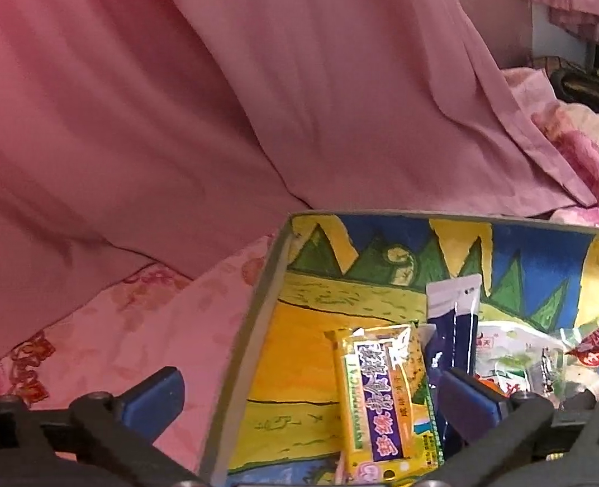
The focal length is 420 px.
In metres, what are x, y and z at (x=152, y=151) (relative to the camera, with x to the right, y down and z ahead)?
(-0.156, -0.100, 0.416)

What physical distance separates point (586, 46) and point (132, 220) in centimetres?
87.9

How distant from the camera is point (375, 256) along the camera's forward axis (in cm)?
34.4

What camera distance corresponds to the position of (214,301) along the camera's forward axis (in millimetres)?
354

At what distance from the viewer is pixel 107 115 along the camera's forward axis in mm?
375

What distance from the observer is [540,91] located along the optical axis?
429 mm

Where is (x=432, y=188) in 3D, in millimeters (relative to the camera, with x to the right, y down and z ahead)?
(150, -63, 451)

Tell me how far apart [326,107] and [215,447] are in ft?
1.266

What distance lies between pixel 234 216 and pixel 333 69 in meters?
0.204

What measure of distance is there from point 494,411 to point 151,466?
0.086 metres

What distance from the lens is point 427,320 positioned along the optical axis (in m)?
0.289

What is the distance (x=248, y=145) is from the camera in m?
0.476

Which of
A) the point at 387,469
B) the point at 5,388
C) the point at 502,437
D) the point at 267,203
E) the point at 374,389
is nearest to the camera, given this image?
the point at 502,437

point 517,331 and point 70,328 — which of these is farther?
point 70,328

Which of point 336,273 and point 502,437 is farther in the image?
point 336,273

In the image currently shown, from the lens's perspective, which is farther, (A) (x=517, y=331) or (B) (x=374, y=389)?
(A) (x=517, y=331)

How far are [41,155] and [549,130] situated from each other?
559mm

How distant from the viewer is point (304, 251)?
0.359 meters

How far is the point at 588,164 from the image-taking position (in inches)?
14.37

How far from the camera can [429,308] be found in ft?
0.971

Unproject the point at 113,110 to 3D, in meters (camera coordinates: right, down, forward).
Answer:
(-0.188, -0.137, 0.377)

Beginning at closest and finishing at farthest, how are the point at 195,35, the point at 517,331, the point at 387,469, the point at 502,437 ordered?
the point at 502,437 < the point at 387,469 < the point at 517,331 < the point at 195,35

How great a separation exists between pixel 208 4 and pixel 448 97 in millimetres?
288
